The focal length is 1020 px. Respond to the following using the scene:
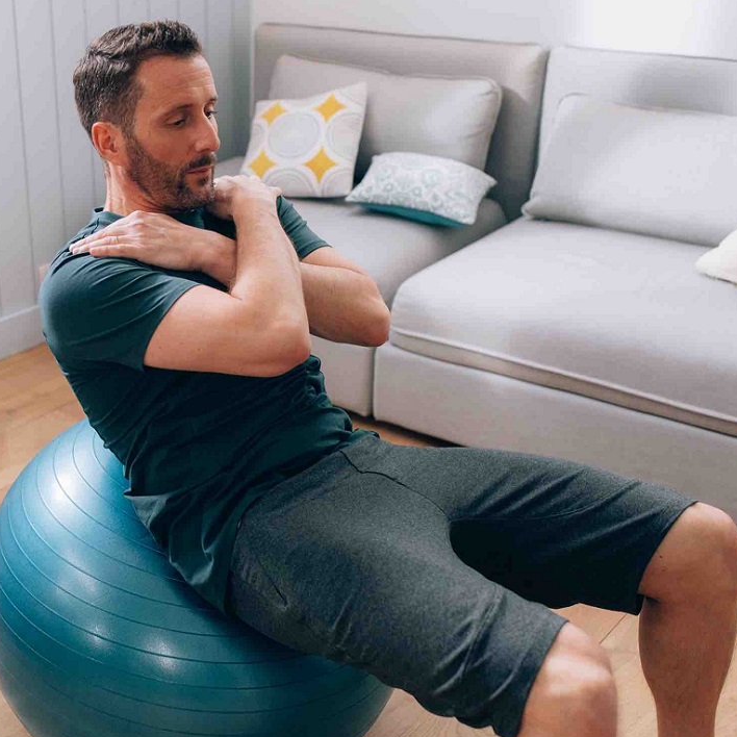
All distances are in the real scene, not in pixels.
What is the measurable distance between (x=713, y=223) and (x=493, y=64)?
2.98ft

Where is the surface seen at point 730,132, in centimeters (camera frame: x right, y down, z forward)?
(95, -62, 268)

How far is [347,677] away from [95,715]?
354mm

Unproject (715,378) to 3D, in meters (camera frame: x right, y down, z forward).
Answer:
(0.74, 0.02, 2.17)

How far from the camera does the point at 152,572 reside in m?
1.45

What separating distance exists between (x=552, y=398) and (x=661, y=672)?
3.34ft

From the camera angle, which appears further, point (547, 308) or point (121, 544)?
point (547, 308)

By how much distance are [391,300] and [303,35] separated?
1.25 metres

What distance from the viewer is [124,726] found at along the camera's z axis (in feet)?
4.59

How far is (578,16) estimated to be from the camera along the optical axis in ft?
10.2

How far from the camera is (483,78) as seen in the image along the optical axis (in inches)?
122

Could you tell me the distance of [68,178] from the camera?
125 inches

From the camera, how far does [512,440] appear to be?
248cm

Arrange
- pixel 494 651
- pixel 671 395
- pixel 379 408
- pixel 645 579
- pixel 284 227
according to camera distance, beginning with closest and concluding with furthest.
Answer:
pixel 494 651
pixel 645 579
pixel 284 227
pixel 671 395
pixel 379 408

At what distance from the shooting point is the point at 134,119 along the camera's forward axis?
1447 millimetres

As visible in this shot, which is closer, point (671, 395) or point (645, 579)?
point (645, 579)

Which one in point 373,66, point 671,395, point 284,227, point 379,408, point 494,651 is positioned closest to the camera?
point 494,651

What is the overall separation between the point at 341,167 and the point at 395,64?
484 millimetres

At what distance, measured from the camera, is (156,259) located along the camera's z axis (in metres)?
1.42

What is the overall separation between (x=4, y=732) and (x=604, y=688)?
1.07 m

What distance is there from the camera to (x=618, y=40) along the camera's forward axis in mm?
3066

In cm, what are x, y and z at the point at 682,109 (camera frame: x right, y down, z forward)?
(88, -73, 288)

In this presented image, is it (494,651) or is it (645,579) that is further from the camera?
(645,579)
